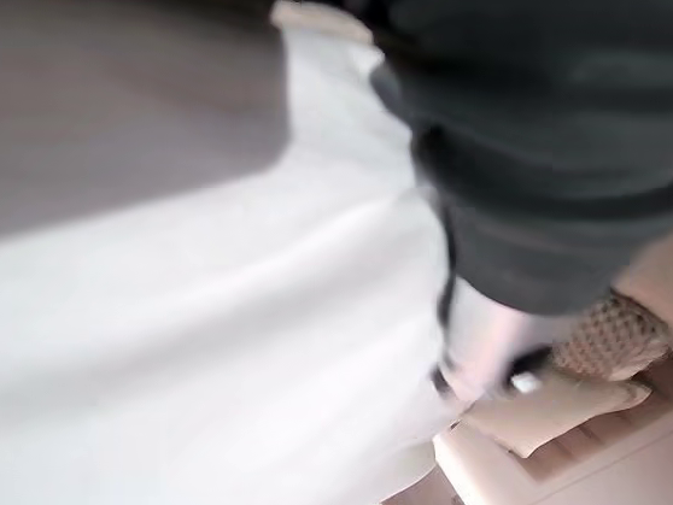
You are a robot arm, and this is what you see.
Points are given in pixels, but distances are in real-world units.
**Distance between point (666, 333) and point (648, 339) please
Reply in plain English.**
The Euclidean distance from point (666, 333) to point (648, 339) measures 4.0 centimeters.

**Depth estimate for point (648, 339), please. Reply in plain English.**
The scene depth at point (648, 339) is 93.8 centimeters.

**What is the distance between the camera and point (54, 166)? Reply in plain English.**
Seen from the camera, point (54, 166) lies at a depth of 12.0 centimeters.

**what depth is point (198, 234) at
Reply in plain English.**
The range from the camera to point (198, 234) is 14.2 centimeters.

